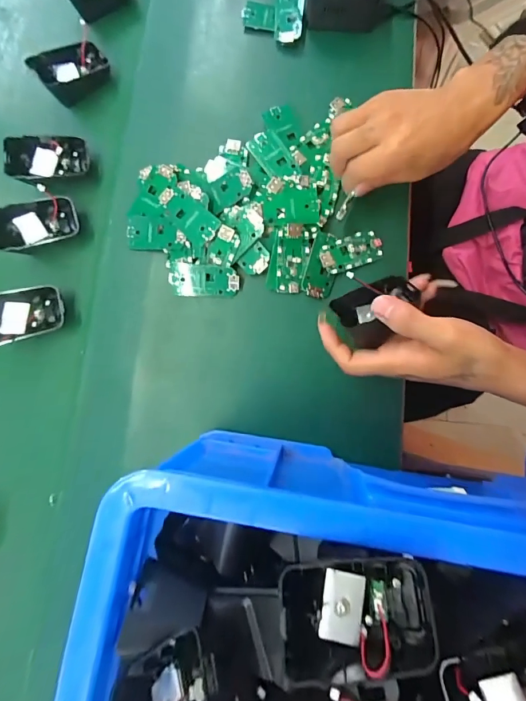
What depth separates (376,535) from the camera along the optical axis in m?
0.22

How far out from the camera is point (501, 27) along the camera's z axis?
60.9cm

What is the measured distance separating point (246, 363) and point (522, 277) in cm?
31.3

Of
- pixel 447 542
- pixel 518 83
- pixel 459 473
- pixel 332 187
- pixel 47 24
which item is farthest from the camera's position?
pixel 459 473

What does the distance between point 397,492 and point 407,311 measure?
0.381ft

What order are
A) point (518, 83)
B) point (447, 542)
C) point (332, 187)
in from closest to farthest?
point (447, 542) < point (518, 83) < point (332, 187)

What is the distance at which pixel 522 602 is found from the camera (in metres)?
0.22

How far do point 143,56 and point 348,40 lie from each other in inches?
9.33

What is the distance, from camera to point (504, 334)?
0.44 meters

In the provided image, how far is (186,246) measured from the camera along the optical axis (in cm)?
35.7

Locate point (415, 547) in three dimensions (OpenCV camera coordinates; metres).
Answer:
(0.083, 0.099, 0.216)

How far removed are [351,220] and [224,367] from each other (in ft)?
0.62

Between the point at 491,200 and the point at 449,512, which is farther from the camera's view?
the point at 491,200

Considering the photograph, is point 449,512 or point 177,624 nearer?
point 449,512

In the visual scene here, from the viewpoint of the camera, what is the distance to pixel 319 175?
1.147ft

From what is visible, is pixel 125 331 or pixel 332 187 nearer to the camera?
pixel 332 187

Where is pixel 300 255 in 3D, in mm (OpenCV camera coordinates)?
(38, -95, 351)

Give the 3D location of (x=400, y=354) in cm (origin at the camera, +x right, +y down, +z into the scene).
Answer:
(10.6, 0.0, 28.1)

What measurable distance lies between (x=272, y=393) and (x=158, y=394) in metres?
0.11

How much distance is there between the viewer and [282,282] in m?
0.36

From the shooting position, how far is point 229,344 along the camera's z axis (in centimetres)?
38.5

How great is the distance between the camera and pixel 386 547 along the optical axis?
21.8cm
